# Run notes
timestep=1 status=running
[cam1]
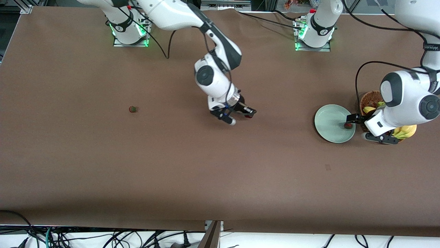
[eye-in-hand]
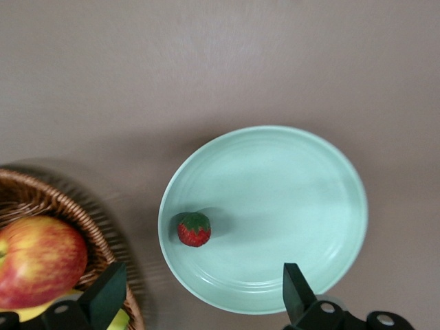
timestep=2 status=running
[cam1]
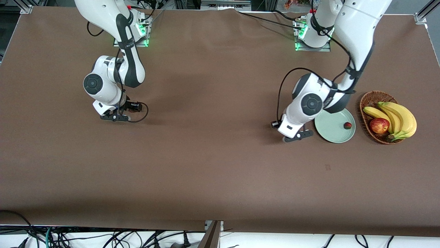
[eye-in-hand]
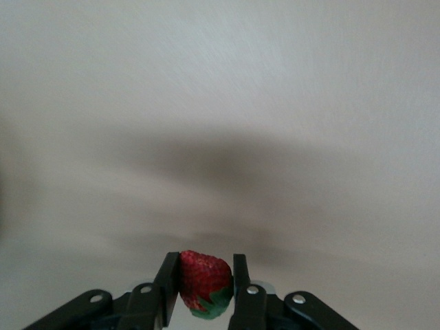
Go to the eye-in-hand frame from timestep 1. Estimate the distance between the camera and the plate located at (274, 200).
27.0 cm
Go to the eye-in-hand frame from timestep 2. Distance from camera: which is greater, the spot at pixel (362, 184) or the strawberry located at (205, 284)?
The spot at pixel (362, 184)
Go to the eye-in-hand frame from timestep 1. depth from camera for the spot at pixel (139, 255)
28.5 cm
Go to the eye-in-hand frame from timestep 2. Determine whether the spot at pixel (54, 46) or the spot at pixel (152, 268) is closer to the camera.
The spot at pixel (54, 46)
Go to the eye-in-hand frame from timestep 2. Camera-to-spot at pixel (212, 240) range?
19.9 cm
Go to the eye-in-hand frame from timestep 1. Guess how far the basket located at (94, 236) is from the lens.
23.8 cm
